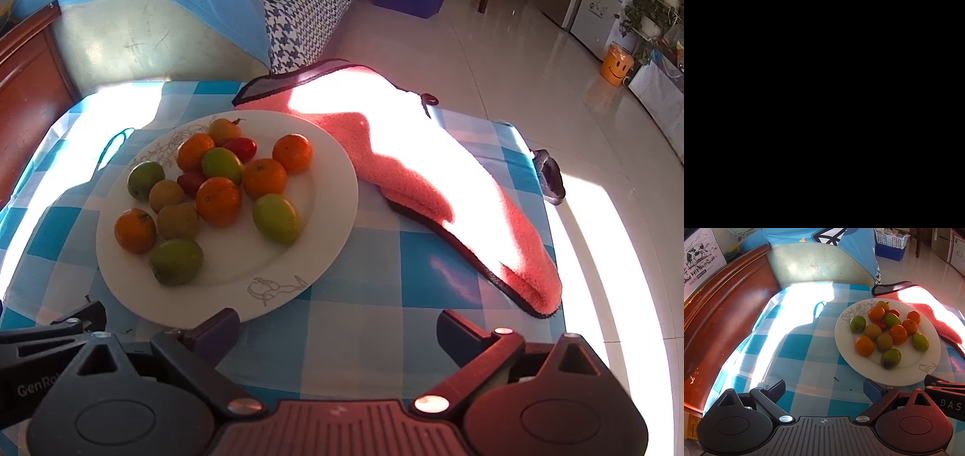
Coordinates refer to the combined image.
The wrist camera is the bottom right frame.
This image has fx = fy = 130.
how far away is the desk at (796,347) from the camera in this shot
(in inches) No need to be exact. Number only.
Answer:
10
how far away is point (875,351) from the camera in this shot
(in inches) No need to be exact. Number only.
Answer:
8
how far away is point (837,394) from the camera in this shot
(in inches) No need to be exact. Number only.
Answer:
7
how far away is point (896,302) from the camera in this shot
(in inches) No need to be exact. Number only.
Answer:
10
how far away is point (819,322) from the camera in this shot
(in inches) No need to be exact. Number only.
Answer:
11
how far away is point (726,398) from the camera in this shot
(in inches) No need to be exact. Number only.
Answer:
3
